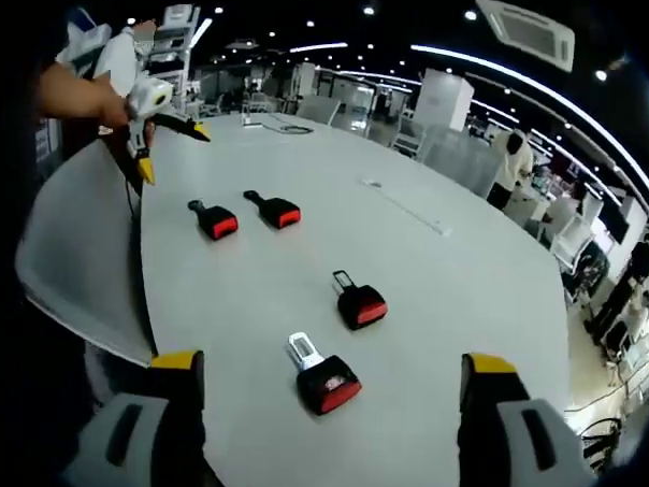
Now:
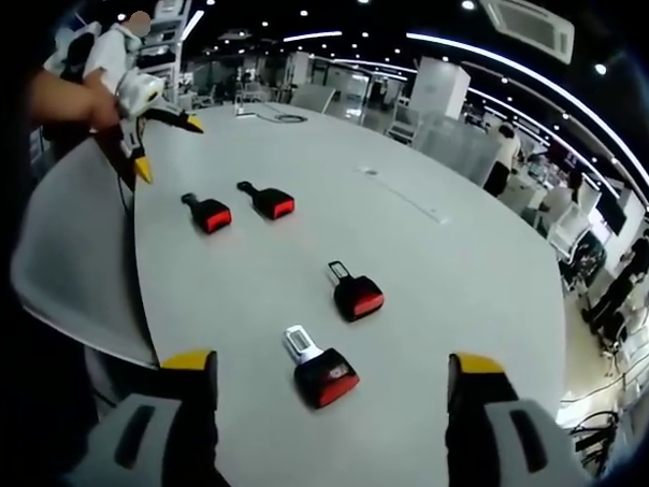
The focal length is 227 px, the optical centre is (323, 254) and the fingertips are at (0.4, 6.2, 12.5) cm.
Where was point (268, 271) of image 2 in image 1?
[272, 279]
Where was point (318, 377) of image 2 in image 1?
[321, 383]
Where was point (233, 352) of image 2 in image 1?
[234, 357]
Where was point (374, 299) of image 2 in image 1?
[377, 308]
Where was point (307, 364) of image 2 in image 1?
[310, 371]
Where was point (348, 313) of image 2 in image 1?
[352, 321]
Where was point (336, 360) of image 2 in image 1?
[339, 367]
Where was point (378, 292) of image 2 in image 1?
[382, 301]
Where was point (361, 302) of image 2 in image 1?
[365, 311]
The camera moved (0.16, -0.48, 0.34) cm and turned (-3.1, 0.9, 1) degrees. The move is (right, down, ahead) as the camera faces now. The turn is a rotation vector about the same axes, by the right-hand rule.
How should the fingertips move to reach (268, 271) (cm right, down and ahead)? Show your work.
Same point in image 1: (272, 279)
Lens distortion: small
Corrected for the turn = (272, 279) rotated by (3.1, -0.9, -1) degrees = (269, 268)
Shift in y = 268 - 271 = -3 px, too small to triangulate
Depth ~ 29.9 cm
Right of the camera ~ -7.4 cm
Down from the camera ~ 2.2 cm
From the fingertips = (right, down, depth) - fingertips = (-7.4, 2.2, 29.9) - (0.4, 6.2, 12.5) = (-7.8, -4.0, 17.4) cm
Between the fingers? no
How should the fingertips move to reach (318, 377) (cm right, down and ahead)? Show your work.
Same point in image 1: (321, 383)
Lens distortion: too large to triangulate
Depth ~ 18.5 cm
Right of the camera ~ -0.4 cm
Down from the camera ~ 11.1 cm
From the fingertips = (right, down, depth) - fingertips = (-0.4, 11.1, 18.5) - (0.4, 6.2, 12.5) = (-0.8, 4.9, 6.0) cm
Between the fingers? no
